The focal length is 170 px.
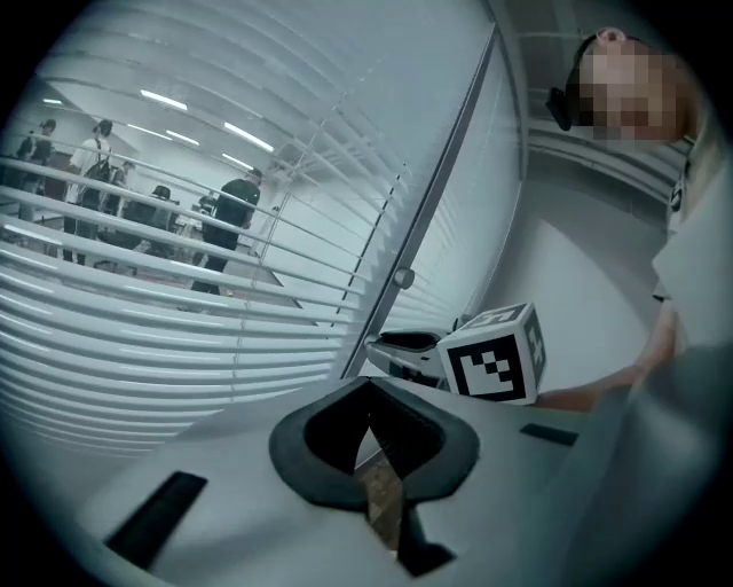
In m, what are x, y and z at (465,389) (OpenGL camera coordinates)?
(0.076, -0.074, -0.113)

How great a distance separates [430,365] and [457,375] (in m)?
0.04

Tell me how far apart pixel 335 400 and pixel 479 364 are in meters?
0.10

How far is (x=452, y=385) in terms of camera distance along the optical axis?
11.9 centimetres

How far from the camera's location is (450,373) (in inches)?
4.68

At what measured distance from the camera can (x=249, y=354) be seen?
16.7 cm

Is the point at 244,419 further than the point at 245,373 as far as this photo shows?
No

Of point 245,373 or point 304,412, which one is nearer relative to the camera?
point 304,412

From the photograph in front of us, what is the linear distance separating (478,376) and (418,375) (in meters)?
0.07

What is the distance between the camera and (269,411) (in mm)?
63

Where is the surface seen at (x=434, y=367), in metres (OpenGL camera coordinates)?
(0.065, -0.071, -0.154)

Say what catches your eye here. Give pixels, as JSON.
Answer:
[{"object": "slanting wand", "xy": [441, 194]}, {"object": "blinds", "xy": [172, 308]}]

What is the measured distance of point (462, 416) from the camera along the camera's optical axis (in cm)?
5.8

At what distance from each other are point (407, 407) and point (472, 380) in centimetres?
7.2

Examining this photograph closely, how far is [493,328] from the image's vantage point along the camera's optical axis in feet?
0.34

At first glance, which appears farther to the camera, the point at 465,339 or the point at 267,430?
the point at 465,339

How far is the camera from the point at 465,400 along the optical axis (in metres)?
0.07

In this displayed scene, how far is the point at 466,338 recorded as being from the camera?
0.366 ft
